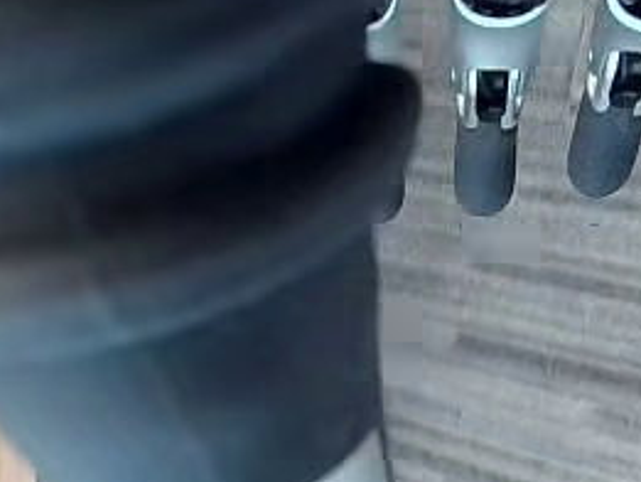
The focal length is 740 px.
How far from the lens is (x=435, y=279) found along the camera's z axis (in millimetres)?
666

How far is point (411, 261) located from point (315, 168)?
0.628 metres

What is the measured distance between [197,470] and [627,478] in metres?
0.599

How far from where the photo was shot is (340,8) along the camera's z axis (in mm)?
58

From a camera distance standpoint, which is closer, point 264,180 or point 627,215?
point 264,180

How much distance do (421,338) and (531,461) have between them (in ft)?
0.489

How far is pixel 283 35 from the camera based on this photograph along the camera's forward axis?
5.5cm

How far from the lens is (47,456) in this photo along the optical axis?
65 millimetres

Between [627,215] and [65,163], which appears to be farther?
[627,215]

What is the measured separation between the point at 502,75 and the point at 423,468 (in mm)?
572

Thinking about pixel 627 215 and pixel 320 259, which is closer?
pixel 320 259

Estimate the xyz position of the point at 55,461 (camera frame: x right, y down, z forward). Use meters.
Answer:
(-0.023, 0.019, 0.065)

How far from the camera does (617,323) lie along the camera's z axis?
580 mm

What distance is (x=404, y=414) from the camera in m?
0.684

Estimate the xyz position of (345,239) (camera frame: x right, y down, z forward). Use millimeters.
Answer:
(2, 0, 61)

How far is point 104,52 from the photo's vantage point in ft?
0.161

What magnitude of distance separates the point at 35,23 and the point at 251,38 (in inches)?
0.51

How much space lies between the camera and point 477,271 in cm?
64.4

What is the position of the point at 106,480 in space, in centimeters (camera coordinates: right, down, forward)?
(-1.8, 2.1, 6.4)

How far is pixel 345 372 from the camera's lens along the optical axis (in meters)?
0.065
